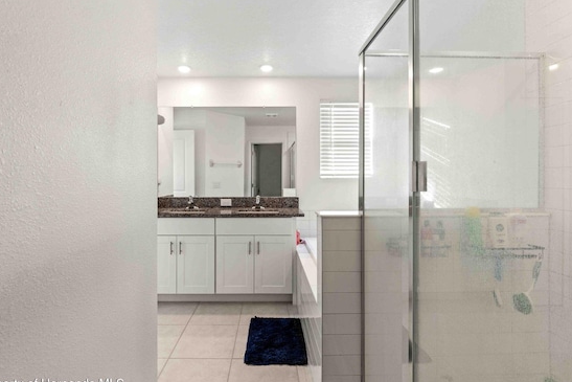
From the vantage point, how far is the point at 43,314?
0.58 metres

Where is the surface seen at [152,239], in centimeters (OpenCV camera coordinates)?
(-45, 16, 117)

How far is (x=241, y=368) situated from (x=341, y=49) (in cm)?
259

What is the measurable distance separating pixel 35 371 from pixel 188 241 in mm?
2945

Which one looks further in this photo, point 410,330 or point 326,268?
point 326,268

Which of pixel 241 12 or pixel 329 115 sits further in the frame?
pixel 329 115

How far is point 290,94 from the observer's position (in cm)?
393

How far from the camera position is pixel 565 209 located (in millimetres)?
619

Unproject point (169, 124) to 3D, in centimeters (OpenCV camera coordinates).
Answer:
(-129, -74, 388)

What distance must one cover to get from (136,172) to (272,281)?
2.65 metres

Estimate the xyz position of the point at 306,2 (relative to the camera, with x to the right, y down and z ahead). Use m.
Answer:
(0.13, -1.19, 2.24)

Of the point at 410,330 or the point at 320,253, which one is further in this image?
the point at 320,253

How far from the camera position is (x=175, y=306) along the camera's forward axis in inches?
136

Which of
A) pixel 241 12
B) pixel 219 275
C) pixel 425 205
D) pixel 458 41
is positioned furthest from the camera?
pixel 219 275

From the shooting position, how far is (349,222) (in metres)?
1.83

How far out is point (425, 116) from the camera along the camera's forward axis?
118cm

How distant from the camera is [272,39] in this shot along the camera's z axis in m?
2.82

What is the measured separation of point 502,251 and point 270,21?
225 centimetres

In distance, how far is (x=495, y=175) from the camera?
2.64 feet

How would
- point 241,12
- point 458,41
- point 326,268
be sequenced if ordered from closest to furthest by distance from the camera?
point 458,41
point 326,268
point 241,12

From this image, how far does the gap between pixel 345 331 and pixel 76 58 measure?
64.9 inches

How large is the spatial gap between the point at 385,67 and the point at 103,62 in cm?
119

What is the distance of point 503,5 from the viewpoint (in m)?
0.76
